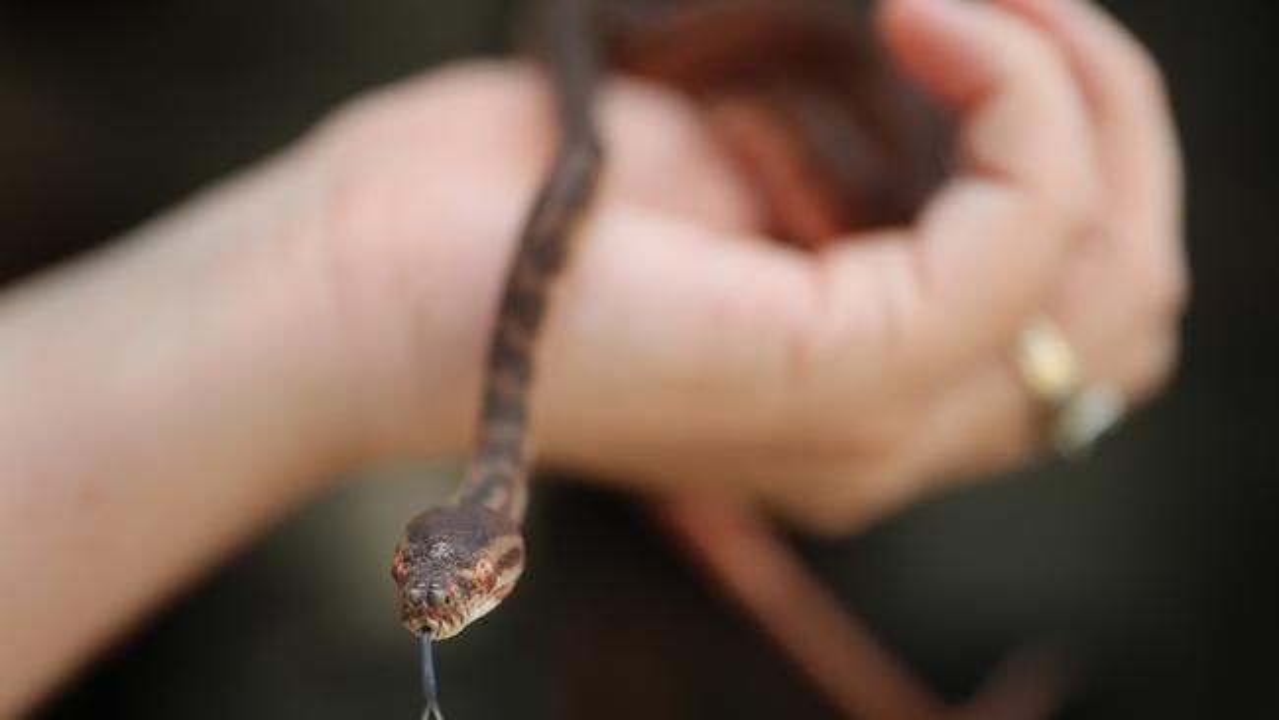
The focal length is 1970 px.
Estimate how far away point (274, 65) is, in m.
0.347
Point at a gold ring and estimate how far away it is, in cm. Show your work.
Location: (1065, 390)
Edge pixels: (1028, 323), (1095, 443)
Size in pixels = sqrt((1095 - 1028)^2 + (443 - 323)^2) = 137 px
Real size: about 2.0 cm
Distance = focal length * real size / size in pixels = 1970 * 2.0 / 137 = 28.8 cm
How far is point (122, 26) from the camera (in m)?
0.333
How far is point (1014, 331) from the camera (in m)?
0.279
